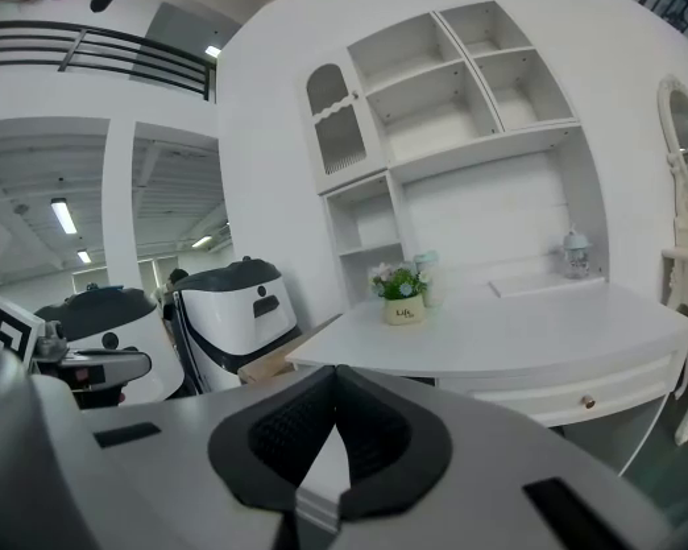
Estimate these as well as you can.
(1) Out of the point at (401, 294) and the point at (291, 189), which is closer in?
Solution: the point at (401, 294)
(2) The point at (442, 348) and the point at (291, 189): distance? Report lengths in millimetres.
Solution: 1145 mm
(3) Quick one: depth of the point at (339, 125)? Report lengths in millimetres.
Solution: 677 mm
